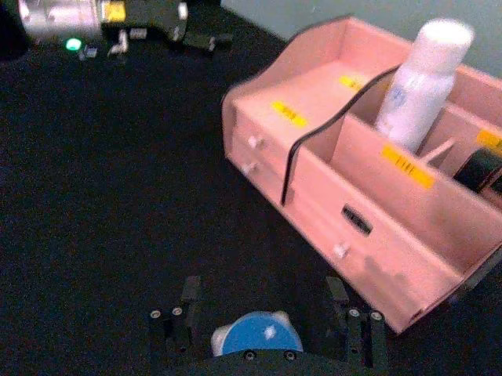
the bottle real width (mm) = 42
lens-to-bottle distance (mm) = 234
